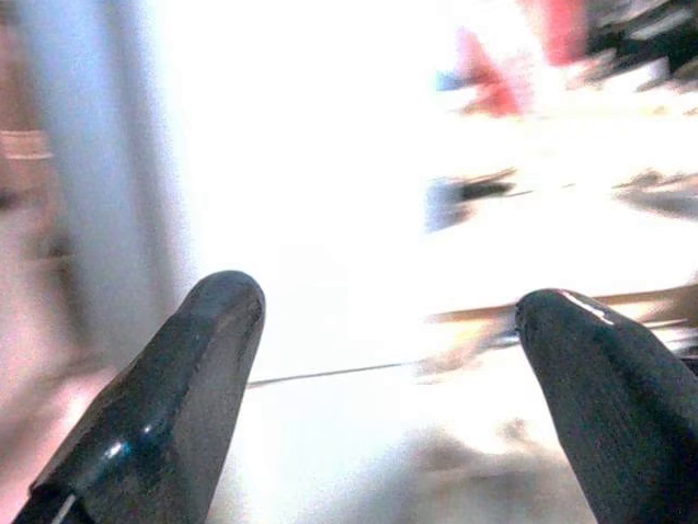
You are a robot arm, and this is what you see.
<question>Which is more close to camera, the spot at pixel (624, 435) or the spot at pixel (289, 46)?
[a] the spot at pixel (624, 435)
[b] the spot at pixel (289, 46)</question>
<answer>a</answer>
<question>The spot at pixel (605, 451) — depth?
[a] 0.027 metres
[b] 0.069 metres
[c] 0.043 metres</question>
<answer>b</answer>
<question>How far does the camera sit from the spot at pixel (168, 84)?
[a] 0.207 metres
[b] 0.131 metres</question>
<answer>a</answer>
